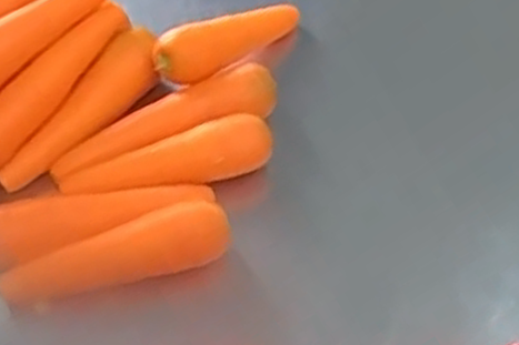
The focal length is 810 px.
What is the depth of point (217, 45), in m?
0.649
